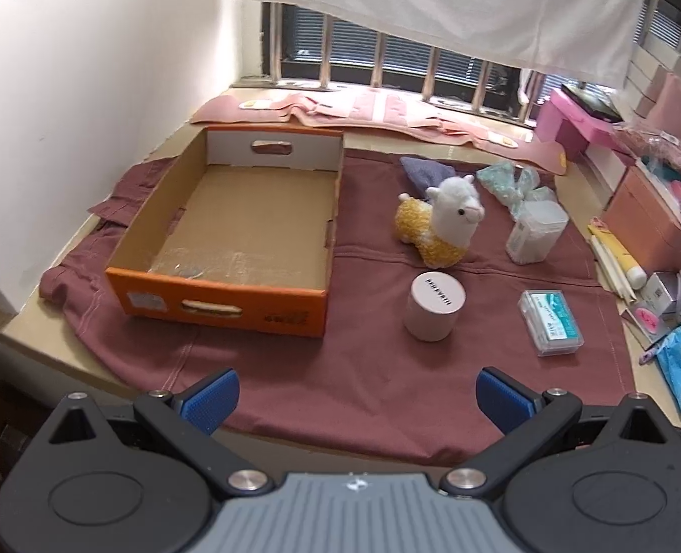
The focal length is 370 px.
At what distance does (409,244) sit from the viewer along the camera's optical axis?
0.468 metres

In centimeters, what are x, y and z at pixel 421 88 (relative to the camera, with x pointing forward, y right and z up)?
(90.2, 21.3, 50.5)

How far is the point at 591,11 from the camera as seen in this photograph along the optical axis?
527 mm

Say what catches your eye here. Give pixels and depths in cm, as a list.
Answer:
- empty orange cardboard box (221, 295): 31.8 cm
- flat floss-pick case (551, 322): 36.7 cm
- plush alpaca (439, 226): 39.9 cm
- pale cylinder jar (433, 308): 34.4 cm
- purple pouch (421, 170): 53.7 cm
- maroon cloth (361, 367): 34.7 cm

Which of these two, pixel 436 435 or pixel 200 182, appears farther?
pixel 200 182

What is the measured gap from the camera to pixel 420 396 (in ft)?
1.086

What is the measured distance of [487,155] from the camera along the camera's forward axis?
0.677 m

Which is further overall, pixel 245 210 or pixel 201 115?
pixel 201 115

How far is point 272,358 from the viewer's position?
0.346 meters

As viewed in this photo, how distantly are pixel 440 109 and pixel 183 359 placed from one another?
781 millimetres

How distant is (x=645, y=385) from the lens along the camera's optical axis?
13.22 inches

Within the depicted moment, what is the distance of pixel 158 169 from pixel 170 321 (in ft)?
1.033

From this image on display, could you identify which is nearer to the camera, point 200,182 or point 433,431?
point 433,431

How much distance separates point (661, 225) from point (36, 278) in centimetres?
89.2

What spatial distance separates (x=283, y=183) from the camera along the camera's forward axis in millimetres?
543

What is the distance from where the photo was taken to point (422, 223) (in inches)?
16.87

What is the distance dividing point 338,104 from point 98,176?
1.737 ft

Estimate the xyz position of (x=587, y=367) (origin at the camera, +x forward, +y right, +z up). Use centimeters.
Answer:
(35.4, 28.3, -10.5)
